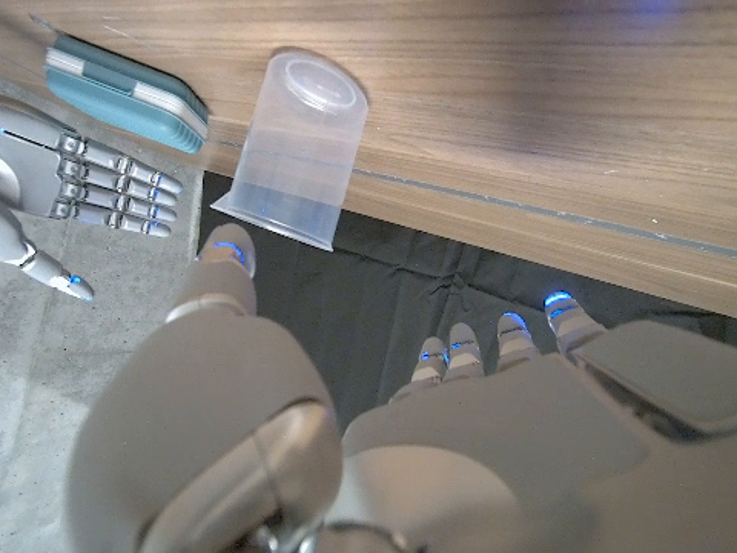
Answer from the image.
**Need the farther of the spot at column 211, row 25 and the spot at column 671, row 272 from the camera.**
spot at column 671, row 272

**what is distance of the spot at column 181, row 261 to the camera
(in cm)**
96.2

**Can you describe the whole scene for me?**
Two robotic hands with glowing blue lights on their fingers are near the edge of a wood-grain surface. A translucent plastic cup and a teal and white case sit near that edge. Below are a dark cloth and a grey, concrete-looking floor.

**distance from camera to the cup at column 290, row 146? (in cm)**
20.6

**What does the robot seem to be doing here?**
It seems to be reaching toward the items at the edge of the wooden surface, perhaps to pick one up.

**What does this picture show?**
It shows grey robotic hands beside a wooden surface that holds a clear plastic cup and a teal and white case.

**What is the distance between the camera and the spot at column 217, row 171? (in cm)**
75.7

